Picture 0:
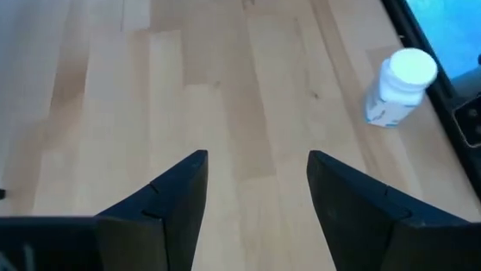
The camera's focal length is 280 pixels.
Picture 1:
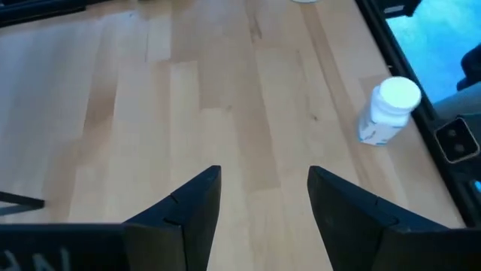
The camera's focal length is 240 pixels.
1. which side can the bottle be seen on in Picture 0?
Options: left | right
right
